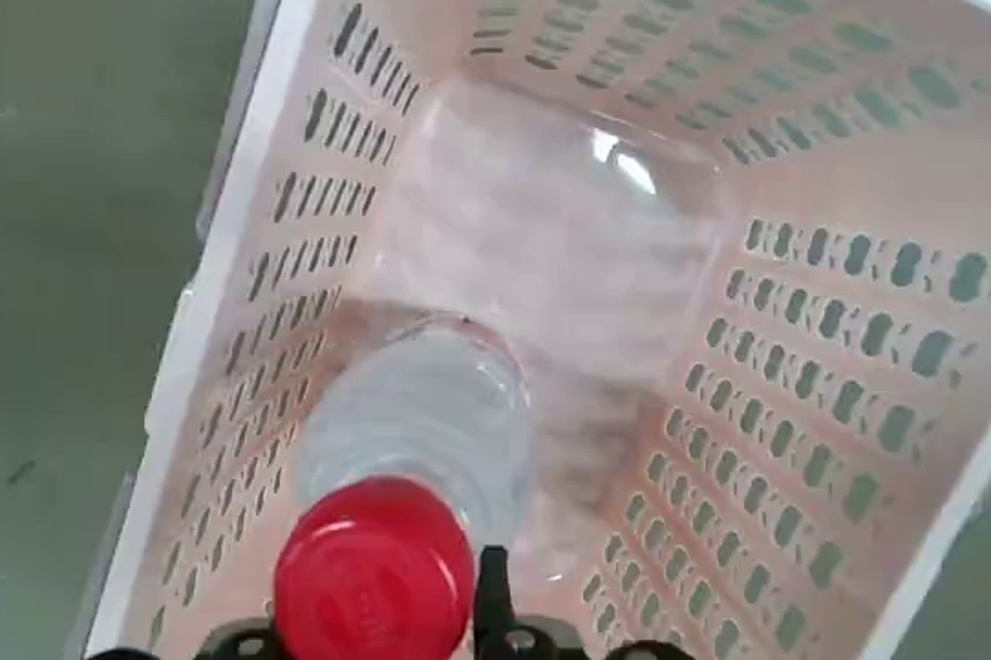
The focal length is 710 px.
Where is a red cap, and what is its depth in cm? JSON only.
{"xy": [373, 580], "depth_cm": 11.7}
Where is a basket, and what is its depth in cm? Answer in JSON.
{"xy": [690, 138], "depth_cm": 29.8}
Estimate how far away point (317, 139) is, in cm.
18.8
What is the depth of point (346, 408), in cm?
18.2
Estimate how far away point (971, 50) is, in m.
0.154
